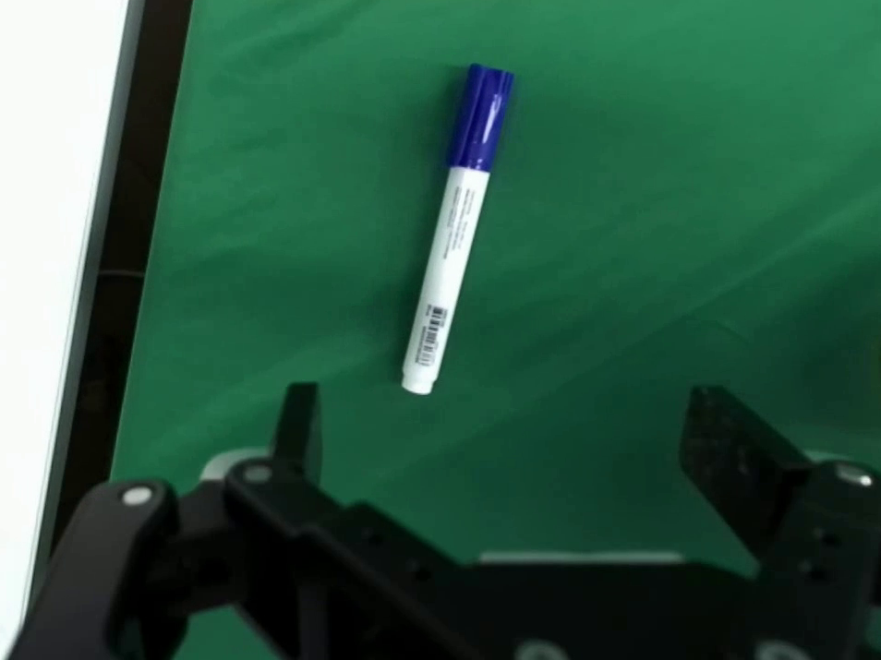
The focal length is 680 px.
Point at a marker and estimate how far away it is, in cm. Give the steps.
Position in the image: (455, 231)
Edges: (419, 394), (492, 68)
Size in the image = √((492 − 419)² + (394 − 68)²) = 334 px
Physical size ≈ 12.9 cm
Depth = focal length × physical size ÷ size in the image = 680 × 12.9 ÷ 334 = 26.3 cm
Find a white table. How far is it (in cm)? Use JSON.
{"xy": [6, 365], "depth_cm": 31.5}
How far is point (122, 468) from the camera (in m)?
0.31
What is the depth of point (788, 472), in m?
0.12
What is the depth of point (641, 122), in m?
0.27
